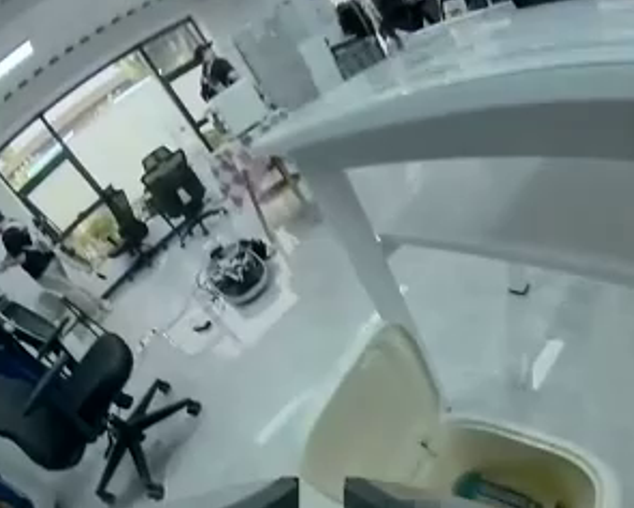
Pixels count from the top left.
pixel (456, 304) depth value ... 1077 mm
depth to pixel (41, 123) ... 3615 mm
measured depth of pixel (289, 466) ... 886 mm
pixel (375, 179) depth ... 2377 mm
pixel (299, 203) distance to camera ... 2770 mm
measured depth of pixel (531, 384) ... 720 mm
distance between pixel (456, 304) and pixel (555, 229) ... 793 mm
